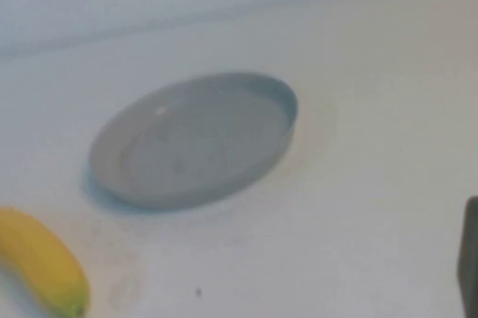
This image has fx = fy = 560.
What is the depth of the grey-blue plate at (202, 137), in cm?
45.1
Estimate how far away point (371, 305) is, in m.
0.317
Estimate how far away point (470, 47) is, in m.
0.550
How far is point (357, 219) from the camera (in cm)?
37.4
